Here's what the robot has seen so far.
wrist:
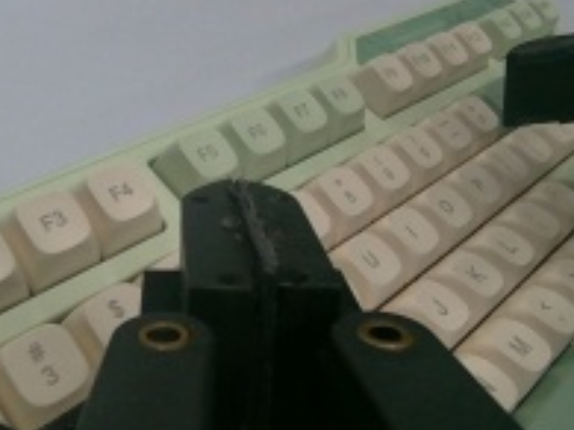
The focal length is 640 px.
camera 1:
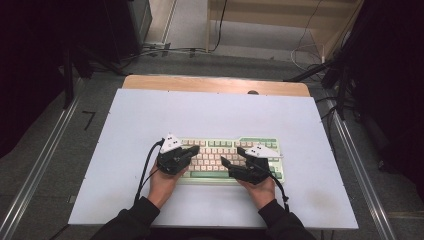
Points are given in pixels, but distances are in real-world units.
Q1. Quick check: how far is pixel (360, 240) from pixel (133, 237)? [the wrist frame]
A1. About 6.0 centimetres

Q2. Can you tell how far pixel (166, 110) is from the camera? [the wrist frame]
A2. About 23.3 centimetres

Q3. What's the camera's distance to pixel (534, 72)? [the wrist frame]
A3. About 19.3 centimetres

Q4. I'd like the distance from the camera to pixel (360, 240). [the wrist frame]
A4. About 17.1 centimetres

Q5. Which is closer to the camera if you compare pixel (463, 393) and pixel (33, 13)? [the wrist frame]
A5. Pixel (463, 393)

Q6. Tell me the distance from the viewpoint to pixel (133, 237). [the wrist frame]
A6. About 14.5 centimetres

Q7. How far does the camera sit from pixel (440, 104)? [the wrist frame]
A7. About 23.4 centimetres

